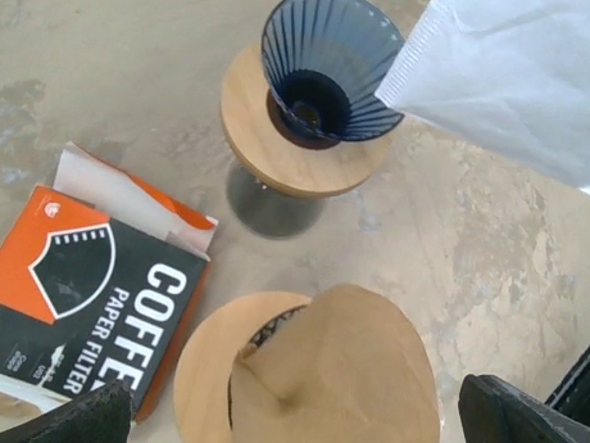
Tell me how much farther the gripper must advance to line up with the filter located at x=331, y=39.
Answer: 276 mm
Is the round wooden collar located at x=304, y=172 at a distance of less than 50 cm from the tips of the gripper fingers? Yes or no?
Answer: yes
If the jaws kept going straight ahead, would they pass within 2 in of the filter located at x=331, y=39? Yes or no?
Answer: yes
